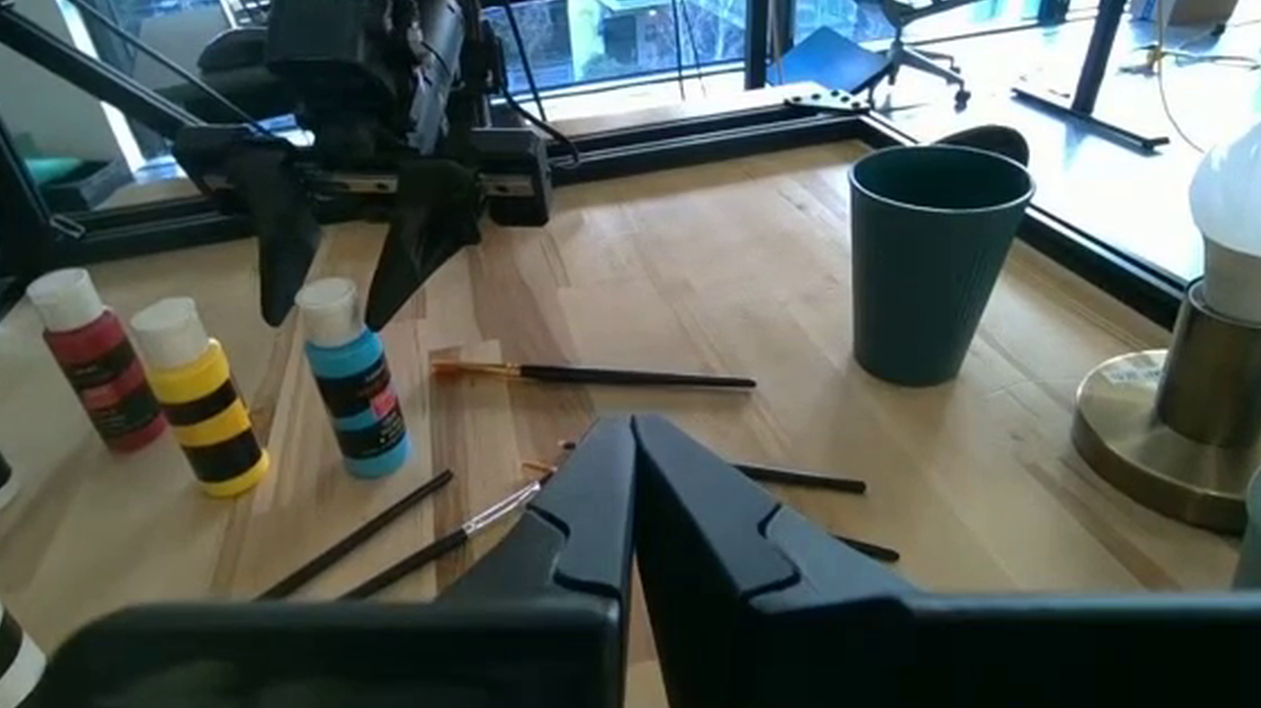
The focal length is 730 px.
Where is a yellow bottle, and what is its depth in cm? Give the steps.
Position in the image: (205, 407)
Edges: (159, 301), (240, 494)
Size in the image = √((240 − 159)² + (494 − 301)²) = 209 px
Actual size ≈ 10.1 cm
Depth = focal length × actual size ÷ size in the image = 730 × 10.1 ÷ 209 = 35.3 cm
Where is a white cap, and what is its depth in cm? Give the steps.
Position in the image: (66, 300)
Edges: (52, 273), (79, 328)
Size in the image = √((79 − 52)² + (328 − 273)²) = 61 px
Actual size ≈ 3.0 cm
Depth = focal length × actual size ÷ size in the image = 730 × 3.0 ÷ 61 = 35.9 cm
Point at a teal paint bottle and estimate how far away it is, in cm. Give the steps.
Position in the image: (345, 356)
Edges: (320, 389), (387, 364)
Size in the image = √((387 − 320)² + (389 − 364)²) = 72 px
Actual size ≈ 3.2 cm
Depth = focal length × actual size ÷ size in the image = 730 × 3.2 ÷ 72 = 32.4 cm
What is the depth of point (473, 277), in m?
0.521
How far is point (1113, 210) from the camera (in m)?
2.209
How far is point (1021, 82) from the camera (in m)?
3.201
